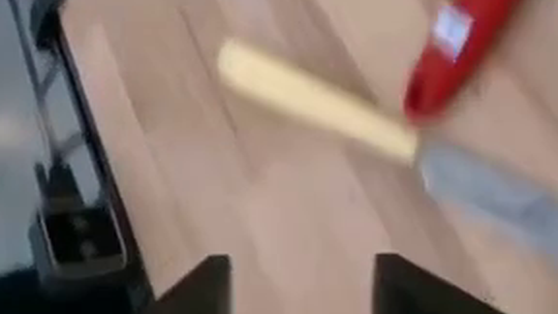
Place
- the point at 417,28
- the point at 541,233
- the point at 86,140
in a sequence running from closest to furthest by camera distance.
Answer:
the point at 541,233, the point at 417,28, the point at 86,140

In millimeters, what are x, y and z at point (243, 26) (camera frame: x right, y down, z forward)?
(-17, -60, 288)

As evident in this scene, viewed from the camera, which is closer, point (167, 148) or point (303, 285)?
point (303, 285)

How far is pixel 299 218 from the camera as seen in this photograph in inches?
10.27

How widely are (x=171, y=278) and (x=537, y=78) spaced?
8.49 inches

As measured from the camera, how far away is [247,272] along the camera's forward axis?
0.287 meters

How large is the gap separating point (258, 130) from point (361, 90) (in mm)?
60

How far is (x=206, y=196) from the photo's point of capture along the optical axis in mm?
309

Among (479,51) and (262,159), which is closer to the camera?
(479,51)

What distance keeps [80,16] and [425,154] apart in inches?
11.14

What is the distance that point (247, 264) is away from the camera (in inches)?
11.28

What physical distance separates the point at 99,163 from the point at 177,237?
0.093 m

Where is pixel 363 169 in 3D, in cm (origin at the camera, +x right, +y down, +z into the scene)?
(3.1, 0.5, 23.7)

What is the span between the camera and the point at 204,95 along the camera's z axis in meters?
0.310

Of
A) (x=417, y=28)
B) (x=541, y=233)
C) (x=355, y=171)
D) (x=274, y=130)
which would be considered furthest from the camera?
(x=274, y=130)

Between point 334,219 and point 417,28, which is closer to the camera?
point 417,28

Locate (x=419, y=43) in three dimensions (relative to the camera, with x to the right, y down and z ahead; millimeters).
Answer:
(47, -39, 219)

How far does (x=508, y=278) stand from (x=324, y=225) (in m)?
0.077

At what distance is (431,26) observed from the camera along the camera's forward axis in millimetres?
215

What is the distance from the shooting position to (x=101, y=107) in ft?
1.281

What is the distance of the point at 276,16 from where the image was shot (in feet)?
0.892

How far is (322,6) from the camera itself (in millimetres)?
252

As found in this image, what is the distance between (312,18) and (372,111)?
0.052 m
